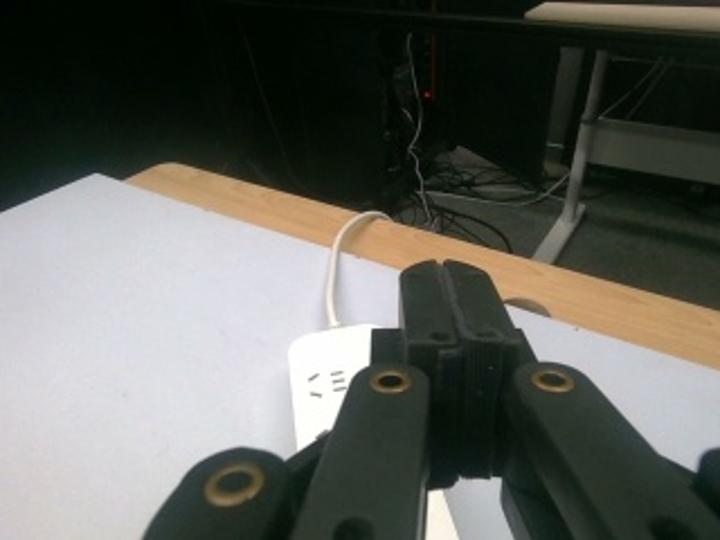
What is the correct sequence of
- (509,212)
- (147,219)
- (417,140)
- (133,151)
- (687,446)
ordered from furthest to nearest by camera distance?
(417,140), (509,212), (133,151), (147,219), (687,446)

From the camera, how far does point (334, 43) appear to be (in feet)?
5.039

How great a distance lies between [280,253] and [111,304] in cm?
14.9

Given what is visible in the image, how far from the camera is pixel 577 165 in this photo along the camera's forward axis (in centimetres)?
162.1

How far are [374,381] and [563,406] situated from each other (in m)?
0.027

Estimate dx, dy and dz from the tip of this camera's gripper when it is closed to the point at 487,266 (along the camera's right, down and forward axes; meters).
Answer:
(0.108, -0.012, 0.354)

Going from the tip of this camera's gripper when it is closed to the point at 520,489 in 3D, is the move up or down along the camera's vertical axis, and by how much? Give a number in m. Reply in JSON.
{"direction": "down", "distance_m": 0.024}

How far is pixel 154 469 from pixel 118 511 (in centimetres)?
2.7

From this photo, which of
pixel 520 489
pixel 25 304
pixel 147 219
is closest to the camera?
pixel 520 489

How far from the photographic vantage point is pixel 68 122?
4.028 feet

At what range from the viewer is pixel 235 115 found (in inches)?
61.03

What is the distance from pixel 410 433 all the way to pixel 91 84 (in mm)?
1452

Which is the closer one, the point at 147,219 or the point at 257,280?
the point at 257,280

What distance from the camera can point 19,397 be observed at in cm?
34.0

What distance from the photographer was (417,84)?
202.3 centimetres

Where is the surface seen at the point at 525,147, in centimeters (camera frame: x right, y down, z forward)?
(63.2, -46.8, 182.8)

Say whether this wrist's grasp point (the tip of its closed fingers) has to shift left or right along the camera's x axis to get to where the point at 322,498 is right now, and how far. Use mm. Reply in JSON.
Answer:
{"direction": "left", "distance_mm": 19}

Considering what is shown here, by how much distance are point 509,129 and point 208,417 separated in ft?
5.959

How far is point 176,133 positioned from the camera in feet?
4.941

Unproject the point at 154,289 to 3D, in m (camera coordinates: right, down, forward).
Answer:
(-0.178, 0.017, 0.432)

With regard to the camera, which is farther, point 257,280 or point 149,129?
point 149,129

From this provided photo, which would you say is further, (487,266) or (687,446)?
(487,266)

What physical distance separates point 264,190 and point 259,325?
0.283m

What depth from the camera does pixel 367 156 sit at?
1738 millimetres

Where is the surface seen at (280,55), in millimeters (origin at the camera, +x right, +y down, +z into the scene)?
(-251, -683, 1564)

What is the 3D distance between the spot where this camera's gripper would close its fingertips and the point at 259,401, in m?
0.242

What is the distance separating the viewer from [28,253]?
489 millimetres
